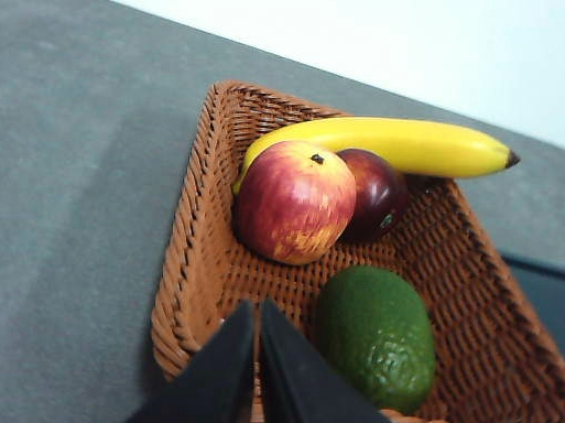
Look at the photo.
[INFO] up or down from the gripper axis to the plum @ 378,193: down
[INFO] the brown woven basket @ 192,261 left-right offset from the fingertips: left by 2.9 cm
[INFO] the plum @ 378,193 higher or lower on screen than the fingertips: higher
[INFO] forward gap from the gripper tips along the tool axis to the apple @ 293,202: 15.6 cm
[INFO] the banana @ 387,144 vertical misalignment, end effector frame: down by 2.4 cm
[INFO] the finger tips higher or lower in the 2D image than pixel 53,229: lower
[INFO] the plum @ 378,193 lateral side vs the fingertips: right
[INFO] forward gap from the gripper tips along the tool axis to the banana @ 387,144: 25.3 cm
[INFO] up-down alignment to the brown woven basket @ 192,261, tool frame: down by 3.2 cm
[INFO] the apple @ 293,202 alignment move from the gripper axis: right by 1.9 cm / down by 3.1 cm
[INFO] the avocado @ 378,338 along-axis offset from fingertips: 7.7 cm
